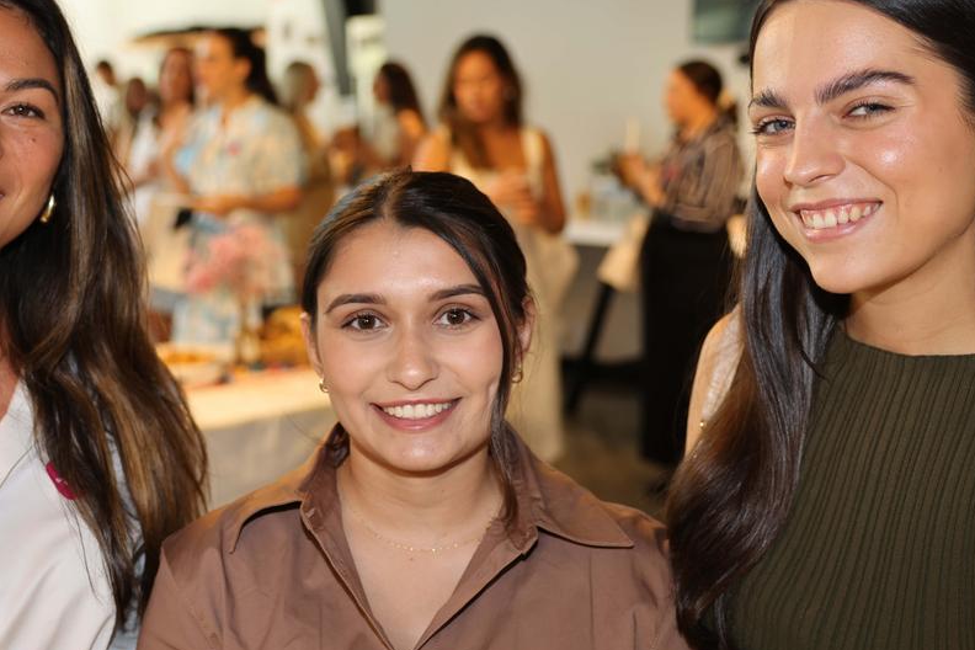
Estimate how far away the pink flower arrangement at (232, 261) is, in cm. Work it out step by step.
Opposite edges: (185, 275), (279, 275)
True span: about 27.6 cm
Span in pixels = 279 - 185 = 94 px
Focal length: about 1250 px
Depth = focal length * true span / span in pixels = 1250 * 27.6 / 94 = 367.0 cm
